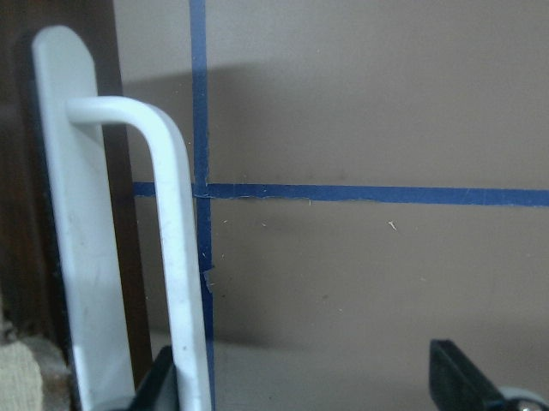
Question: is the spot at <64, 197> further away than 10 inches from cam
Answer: Nope.

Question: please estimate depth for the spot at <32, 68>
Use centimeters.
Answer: Roughly 11.1 centimeters.

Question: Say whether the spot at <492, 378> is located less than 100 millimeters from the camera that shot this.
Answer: Nope.

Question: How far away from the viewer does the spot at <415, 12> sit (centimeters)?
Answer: 22.7 centimeters or so.

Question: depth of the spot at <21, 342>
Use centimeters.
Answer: 11.2 centimeters from the camera.

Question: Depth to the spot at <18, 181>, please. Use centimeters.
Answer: Maybe 11.1 centimeters.

